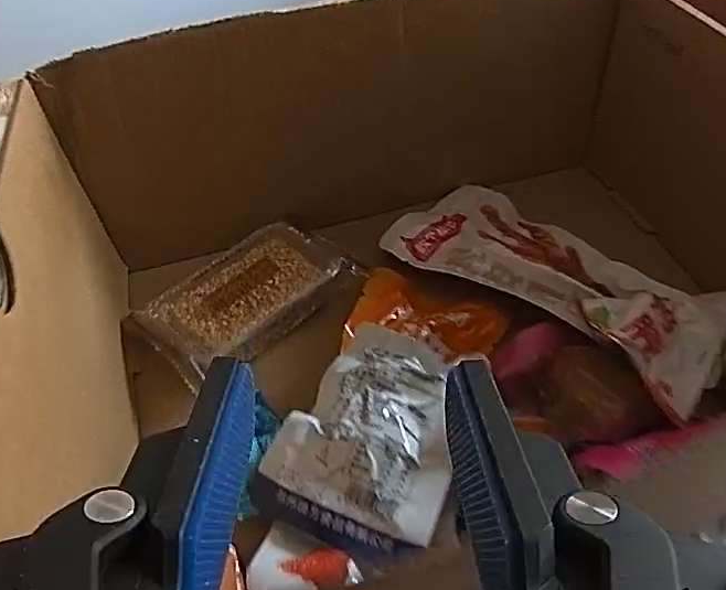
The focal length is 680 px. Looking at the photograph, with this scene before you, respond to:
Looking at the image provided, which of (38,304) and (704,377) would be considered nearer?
(38,304)

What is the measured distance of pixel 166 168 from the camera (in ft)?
0.99

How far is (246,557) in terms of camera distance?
9.18 inches

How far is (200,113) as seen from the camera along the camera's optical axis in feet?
0.95

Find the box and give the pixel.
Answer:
(356, 106)

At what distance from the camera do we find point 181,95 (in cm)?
28.1

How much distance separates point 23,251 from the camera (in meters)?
0.20

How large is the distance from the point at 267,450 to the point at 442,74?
191 mm

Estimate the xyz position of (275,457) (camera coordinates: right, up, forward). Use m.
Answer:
(-0.030, -0.057, 0.233)

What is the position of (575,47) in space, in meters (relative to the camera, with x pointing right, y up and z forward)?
(0.110, 0.124, 0.321)

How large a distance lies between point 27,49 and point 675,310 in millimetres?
1887

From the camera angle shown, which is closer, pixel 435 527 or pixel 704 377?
pixel 435 527

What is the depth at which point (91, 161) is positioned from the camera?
288 millimetres

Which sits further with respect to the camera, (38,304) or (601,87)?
(601,87)

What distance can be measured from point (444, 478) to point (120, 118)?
201mm

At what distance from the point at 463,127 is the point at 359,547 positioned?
21.4 cm

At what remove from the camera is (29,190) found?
22.1 centimetres

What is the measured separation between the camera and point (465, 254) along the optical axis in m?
0.32
